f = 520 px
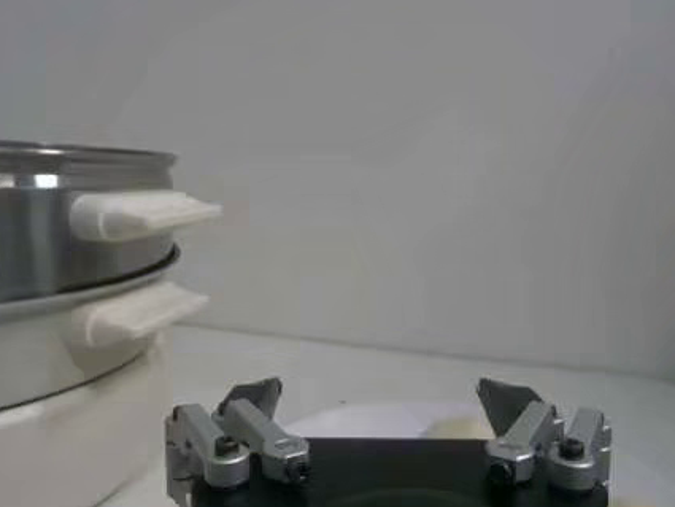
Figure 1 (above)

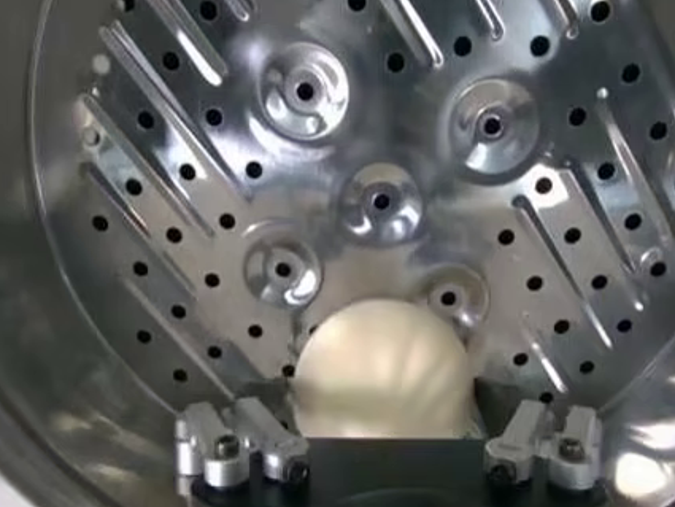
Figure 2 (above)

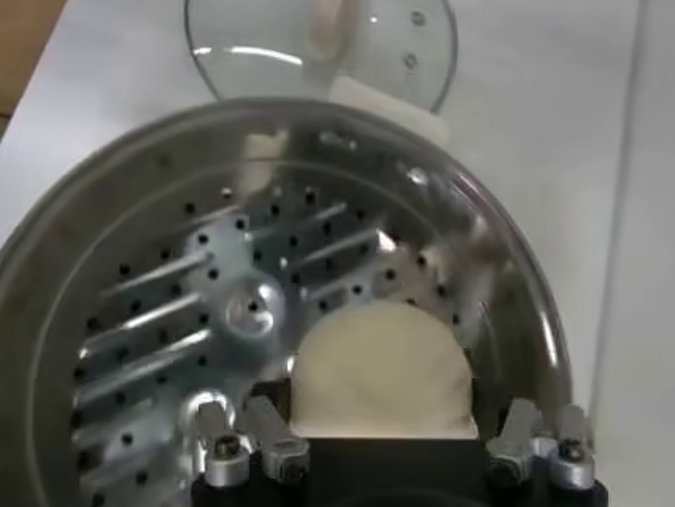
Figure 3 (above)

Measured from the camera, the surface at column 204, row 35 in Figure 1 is 618 millimetres away.
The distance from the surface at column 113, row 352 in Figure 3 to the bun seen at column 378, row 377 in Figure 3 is 172 millimetres.
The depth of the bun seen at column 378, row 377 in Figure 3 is 216 millimetres.
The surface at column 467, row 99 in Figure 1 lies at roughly 556 millimetres from the camera.
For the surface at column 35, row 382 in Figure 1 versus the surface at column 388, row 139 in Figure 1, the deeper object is the surface at column 388, row 139 in Figure 1.
